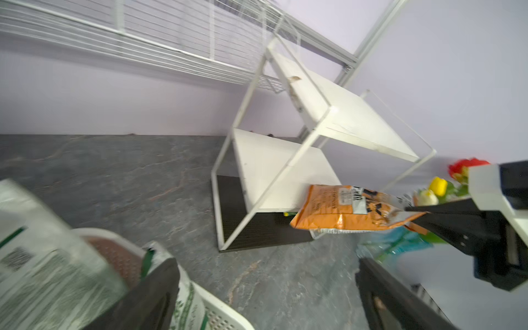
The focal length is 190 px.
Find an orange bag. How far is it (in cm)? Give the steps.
Pixel: (340, 209)
Edges: (357, 231), (358, 187)
Size in the image = √((358 − 357)² + (231 − 187)²) = 44 px
Actual size ≈ 6.5 cm
Distance = focal length × actual size / size in the image = 190 × 6.5 / 44 = 28.1 cm
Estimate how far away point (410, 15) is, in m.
0.62
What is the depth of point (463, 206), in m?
0.21
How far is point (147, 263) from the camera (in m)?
0.22
